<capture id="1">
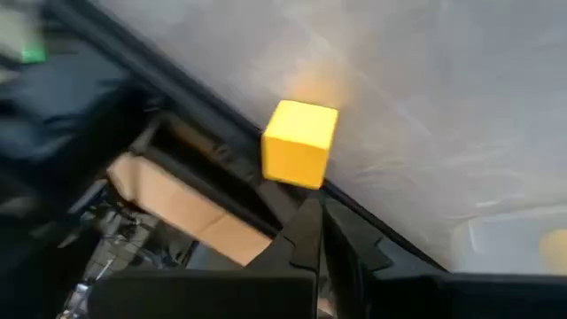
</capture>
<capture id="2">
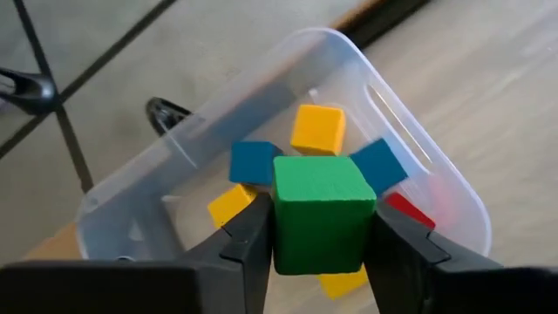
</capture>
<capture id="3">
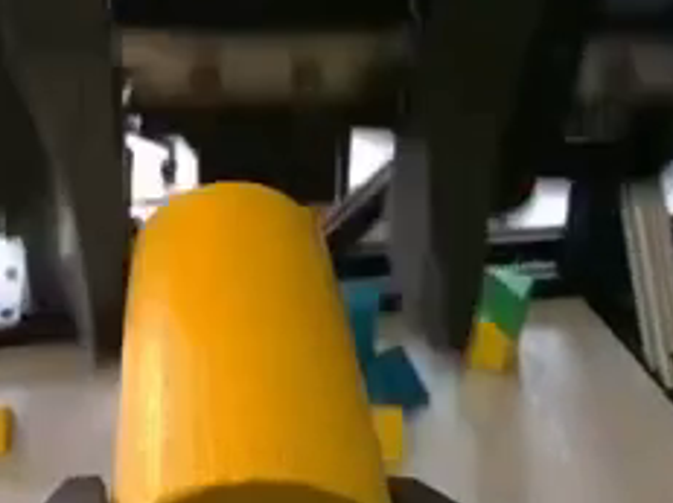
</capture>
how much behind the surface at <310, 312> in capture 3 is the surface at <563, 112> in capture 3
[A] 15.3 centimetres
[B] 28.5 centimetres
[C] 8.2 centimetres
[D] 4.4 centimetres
[C]
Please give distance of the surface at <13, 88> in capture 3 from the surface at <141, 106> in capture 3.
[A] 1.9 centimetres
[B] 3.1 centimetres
[B]
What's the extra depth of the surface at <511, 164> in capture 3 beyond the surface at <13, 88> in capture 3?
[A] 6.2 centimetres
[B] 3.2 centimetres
[B]
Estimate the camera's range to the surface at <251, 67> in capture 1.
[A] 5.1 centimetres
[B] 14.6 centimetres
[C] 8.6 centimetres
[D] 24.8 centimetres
[B]
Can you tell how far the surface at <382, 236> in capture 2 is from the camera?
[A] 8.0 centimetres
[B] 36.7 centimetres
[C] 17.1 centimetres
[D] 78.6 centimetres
[A]
